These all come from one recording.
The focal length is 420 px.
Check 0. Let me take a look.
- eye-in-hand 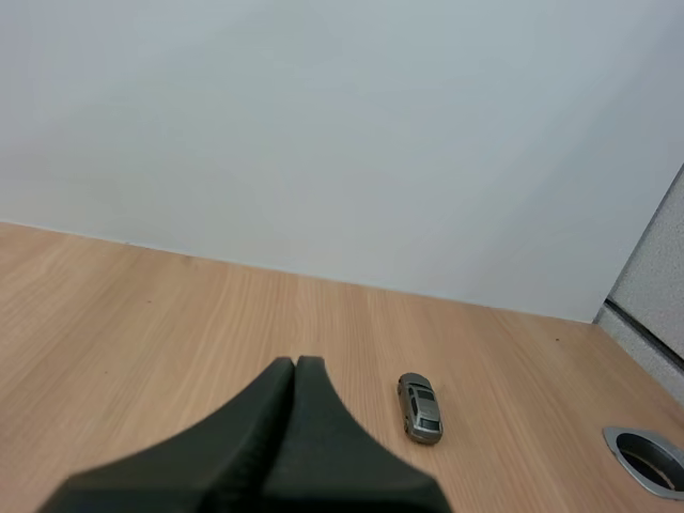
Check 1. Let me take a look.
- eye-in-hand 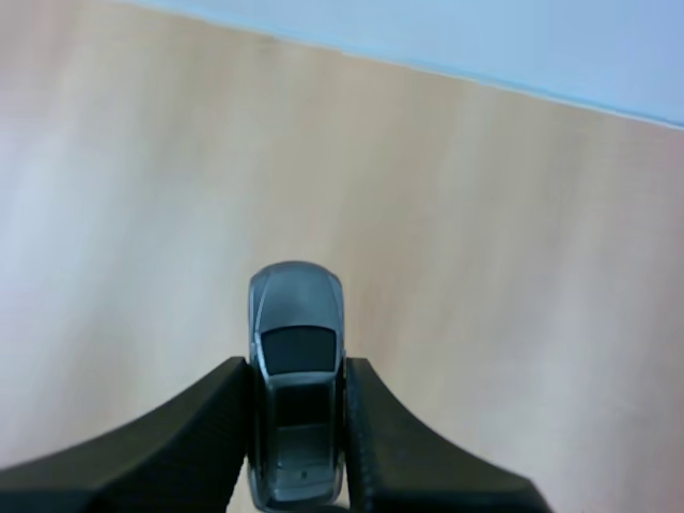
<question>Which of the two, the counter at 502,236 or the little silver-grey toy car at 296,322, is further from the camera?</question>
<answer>The counter.</answer>
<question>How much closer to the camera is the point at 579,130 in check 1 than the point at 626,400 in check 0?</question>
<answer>17.8 cm.</answer>
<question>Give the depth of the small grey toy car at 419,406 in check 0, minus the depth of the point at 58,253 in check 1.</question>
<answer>4.9 cm.</answer>
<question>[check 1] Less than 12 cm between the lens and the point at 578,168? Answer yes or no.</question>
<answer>No.</answer>
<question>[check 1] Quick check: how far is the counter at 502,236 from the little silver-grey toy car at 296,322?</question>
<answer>17.7 cm.</answer>
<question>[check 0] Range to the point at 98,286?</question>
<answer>39.3 cm.</answer>
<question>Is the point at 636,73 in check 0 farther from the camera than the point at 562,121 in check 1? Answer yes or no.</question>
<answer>Yes.</answer>
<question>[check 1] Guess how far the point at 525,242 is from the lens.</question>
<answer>24.3 cm.</answer>
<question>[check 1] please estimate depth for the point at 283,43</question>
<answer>26.8 cm.</answer>
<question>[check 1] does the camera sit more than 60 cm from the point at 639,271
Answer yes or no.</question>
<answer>No.</answer>
